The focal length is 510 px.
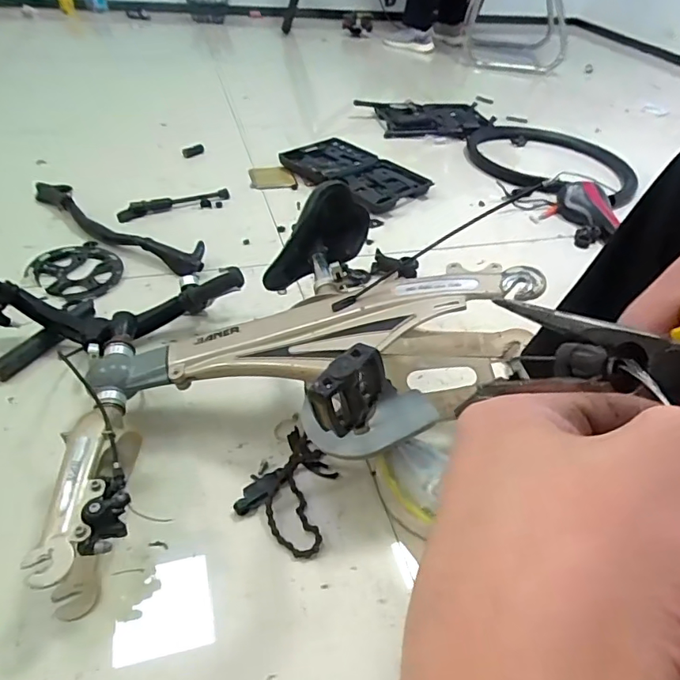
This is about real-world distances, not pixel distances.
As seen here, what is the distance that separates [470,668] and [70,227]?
1.266 meters

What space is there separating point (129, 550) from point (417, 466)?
1.200ft

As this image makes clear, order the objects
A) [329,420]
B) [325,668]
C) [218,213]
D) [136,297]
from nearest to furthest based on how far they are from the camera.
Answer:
[329,420] < [325,668] < [136,297] < [218,213]

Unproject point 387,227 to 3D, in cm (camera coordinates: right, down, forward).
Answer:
(12.0, -28.7, 129.8)

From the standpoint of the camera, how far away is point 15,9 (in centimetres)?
220.0

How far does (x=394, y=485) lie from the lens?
25.68 inches

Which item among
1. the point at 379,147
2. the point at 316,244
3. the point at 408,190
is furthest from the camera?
the point at 379,147

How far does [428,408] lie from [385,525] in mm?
174

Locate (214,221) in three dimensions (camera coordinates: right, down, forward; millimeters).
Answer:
(-293, -278, 1191)

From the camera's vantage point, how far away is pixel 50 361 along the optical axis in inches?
32.25

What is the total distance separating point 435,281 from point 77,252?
2.555ft

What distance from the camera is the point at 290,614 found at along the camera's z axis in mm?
578

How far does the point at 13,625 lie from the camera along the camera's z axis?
545 millimetres

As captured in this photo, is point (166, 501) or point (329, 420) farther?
point (166, 501)

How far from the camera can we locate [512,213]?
1.400m

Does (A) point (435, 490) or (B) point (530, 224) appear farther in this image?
(B) point (530, 224)

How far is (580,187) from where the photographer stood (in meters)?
1.380

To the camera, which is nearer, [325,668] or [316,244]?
[325,668]

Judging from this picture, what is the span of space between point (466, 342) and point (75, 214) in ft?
3.042

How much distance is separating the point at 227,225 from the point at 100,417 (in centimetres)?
65.5

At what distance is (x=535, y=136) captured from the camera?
183.3 cm

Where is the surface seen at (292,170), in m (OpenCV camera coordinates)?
(-0.133, -0.481, 1.444)

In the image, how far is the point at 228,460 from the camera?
0.726m
